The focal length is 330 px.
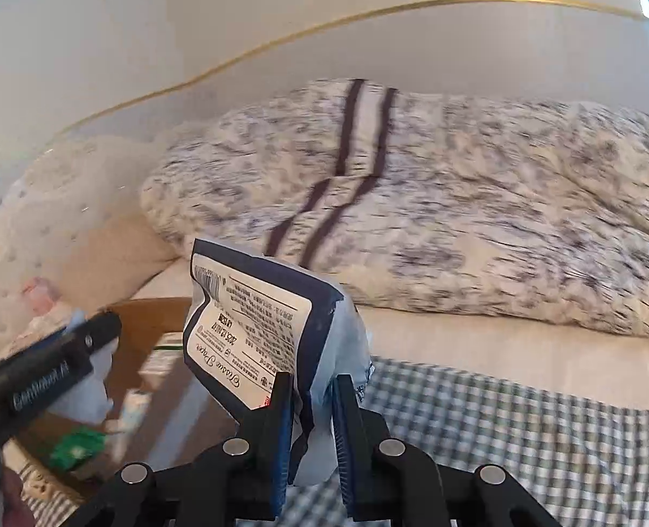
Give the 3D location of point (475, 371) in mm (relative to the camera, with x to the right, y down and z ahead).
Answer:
(185, 127, 359)

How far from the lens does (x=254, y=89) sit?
134.8cm

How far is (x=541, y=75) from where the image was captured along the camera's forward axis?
0.755 meters

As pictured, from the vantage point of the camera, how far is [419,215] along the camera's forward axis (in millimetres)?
603

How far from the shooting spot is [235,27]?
121.8 centimetres

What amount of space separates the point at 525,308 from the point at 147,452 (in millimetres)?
458

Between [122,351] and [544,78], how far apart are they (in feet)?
4.187

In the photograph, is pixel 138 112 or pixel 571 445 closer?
pixel 571 445

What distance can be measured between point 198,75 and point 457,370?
5.820 feet

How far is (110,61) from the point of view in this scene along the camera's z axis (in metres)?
1.131

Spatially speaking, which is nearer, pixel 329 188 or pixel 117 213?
pixel 329 188

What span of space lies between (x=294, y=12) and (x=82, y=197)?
1115mm

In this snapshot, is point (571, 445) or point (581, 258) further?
point (581, 258)

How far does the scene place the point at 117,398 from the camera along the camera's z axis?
400 mm

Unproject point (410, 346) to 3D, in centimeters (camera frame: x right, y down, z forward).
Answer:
(11.7, 11.0, 42.9)

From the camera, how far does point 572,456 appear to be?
0.713 ft

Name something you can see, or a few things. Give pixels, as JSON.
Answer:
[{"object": "tissue pack", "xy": [254, 335]}]

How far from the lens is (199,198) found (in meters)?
0.819
